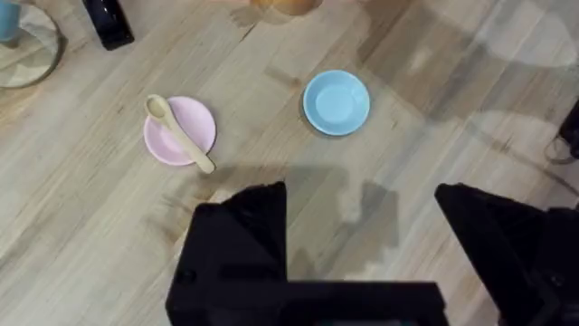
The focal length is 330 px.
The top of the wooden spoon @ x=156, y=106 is 2 cm above the table.
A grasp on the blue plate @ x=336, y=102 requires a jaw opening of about 8 cm.
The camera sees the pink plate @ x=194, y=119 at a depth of 38 cm.
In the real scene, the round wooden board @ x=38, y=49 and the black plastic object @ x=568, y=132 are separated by 64 cm, point to point.
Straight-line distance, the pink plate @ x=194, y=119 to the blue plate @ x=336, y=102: 17 cm.
